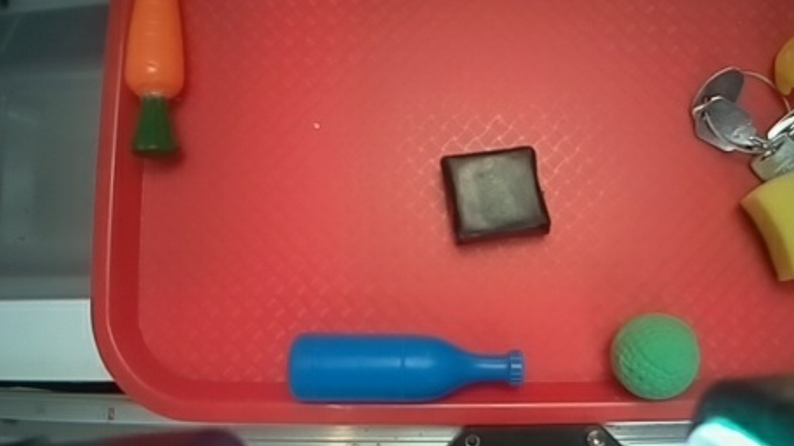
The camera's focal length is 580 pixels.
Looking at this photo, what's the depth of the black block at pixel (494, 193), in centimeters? 28.4 cm.
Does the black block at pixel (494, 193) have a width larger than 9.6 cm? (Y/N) N.
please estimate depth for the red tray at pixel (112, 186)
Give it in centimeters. 27.7 cm.
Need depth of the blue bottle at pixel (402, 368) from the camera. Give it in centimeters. 26.5 cm.
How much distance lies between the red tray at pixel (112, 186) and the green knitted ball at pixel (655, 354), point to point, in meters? 0.279 m.
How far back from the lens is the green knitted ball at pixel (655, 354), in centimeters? 26.9 cm.
